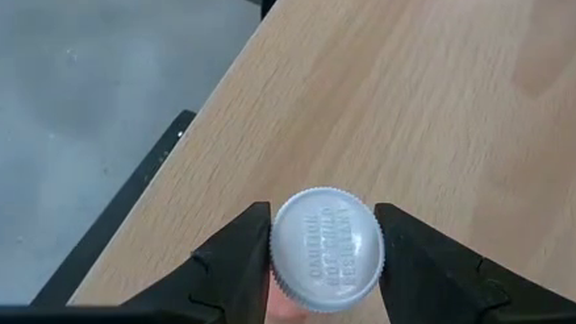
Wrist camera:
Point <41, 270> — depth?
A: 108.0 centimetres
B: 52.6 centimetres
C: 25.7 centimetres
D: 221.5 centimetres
A: 108.0 centimetres
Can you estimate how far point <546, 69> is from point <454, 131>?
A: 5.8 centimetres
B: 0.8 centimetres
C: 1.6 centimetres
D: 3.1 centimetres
A: 5.8 centimetres
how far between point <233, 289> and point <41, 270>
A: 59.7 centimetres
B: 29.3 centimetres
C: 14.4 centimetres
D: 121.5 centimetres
D: 121.5 centimetres
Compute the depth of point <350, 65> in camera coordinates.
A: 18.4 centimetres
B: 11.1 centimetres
A: 18.4 centimetres
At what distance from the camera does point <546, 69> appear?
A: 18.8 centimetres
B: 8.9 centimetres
A: 18.8 centimetres
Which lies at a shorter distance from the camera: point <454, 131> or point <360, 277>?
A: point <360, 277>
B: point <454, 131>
A: point <360, 277>
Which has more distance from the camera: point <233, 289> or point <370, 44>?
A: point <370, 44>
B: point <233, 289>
A: point <370, 44>
